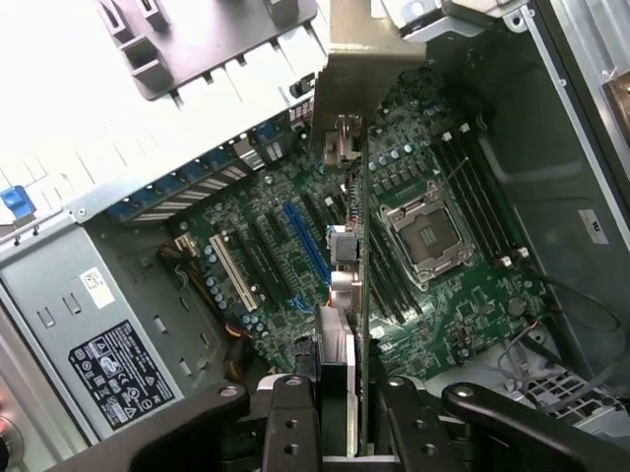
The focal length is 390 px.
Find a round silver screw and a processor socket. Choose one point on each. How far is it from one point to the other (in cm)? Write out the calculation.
Round silver screw: at (465, 392), depth ≈ 10.3 cm
Processor socket: at (423, 231), depth ≈ 40.7 cm
Offset in the image plane ≈ 9.0 cm
Depth offset = 40.7 - 10.3 = 30.4 cm
Distance = √(offset in the image plane² + depth offset²) = √(9.0² + 30.4²) = 31.7 cm
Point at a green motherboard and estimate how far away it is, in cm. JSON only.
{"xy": [268, 223], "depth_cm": 40.3}
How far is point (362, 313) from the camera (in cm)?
12.5
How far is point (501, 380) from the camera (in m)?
0.431
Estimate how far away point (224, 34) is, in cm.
40.3
